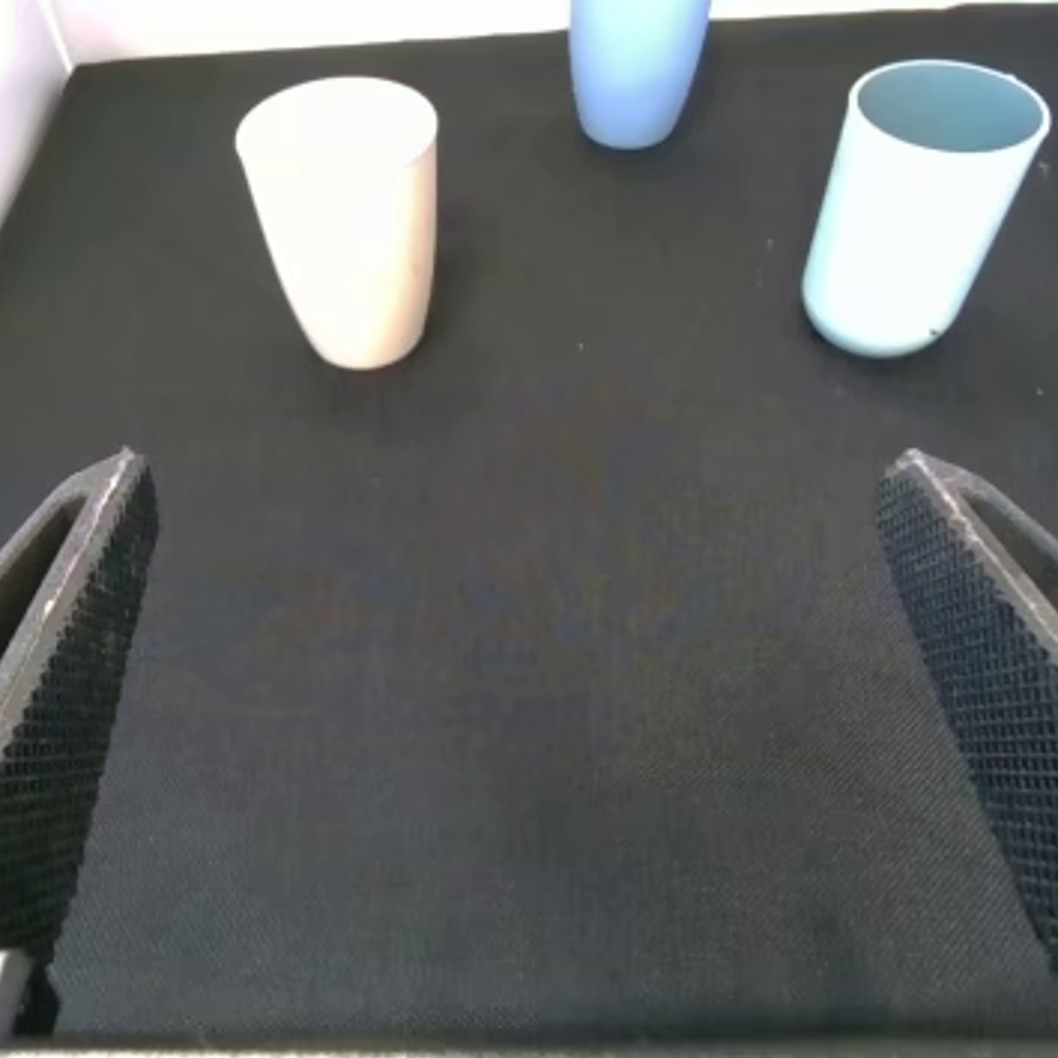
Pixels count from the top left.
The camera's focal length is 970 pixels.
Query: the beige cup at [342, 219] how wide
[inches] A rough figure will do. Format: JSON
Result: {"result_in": 3}
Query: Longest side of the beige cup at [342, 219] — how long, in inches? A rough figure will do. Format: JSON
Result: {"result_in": 5}
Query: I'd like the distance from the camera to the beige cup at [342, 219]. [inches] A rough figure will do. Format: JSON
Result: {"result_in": 14}
